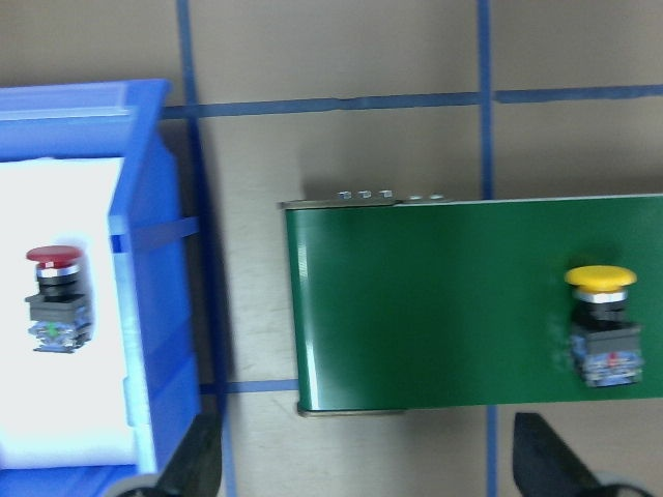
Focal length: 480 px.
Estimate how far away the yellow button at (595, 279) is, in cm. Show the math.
True span ≈ 4.7 cm
Edge pixels: (565, 279), (636, 279)
Apparent span = 636 - 565 = 71 px
Distance from the camera = focal length · true span / apparent span = 480 · 4.7 / 71 = 31.8 cm
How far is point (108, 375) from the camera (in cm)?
39.5
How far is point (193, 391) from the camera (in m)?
0.411
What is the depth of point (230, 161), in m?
0.400
